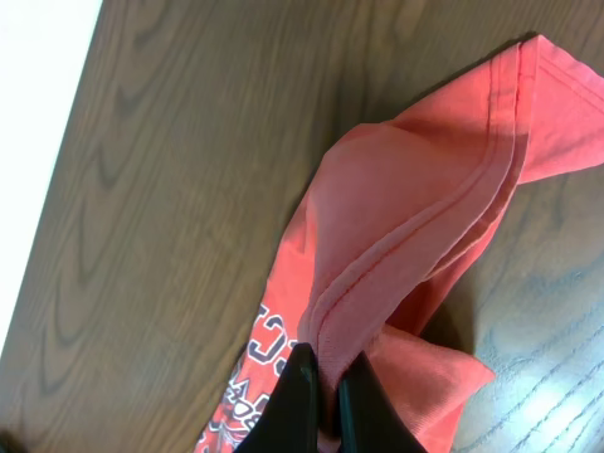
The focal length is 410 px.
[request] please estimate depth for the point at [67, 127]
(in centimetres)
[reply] Estimated at 52.0 centimetres.
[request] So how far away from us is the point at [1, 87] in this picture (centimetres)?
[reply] The point at [1, 87] sits about 43.1 centimetres away.
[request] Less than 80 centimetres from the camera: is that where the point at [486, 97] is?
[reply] Yes
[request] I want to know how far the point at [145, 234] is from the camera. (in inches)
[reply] Looks like 19.2 inches.
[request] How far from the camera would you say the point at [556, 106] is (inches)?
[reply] Approximately 11.4 inches.
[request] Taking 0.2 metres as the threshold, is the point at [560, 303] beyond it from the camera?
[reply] Yes
